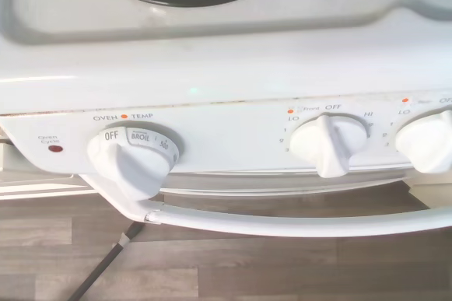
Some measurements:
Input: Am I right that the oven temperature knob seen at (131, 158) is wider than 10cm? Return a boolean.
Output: false
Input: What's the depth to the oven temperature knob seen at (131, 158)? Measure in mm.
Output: Looks like 297mm.
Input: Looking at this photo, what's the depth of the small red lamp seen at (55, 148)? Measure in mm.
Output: Looks like 325mm.
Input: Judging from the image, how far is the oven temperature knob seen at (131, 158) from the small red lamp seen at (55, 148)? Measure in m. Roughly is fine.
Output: About 0.06m apart.
